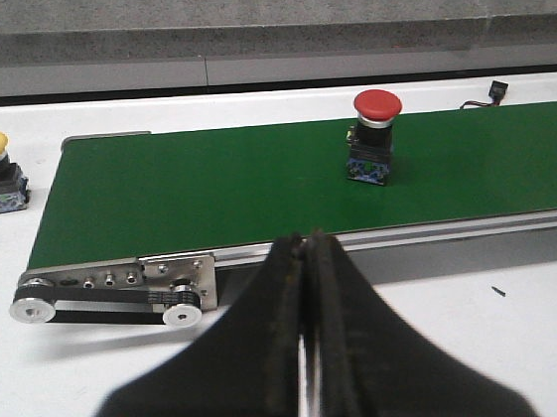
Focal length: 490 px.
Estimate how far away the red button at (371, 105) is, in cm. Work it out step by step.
True size ≈ 3.9 cm
Edge pixels: (354, 105), (401, 105)
Size in pixels = 401 - 354 = 47 px
Depth = focal length * true size / size in pixels = 490 * 3.9 / 47 = 40.7 cm
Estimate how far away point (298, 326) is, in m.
0.079
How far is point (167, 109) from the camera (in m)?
0.625
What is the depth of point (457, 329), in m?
0.402
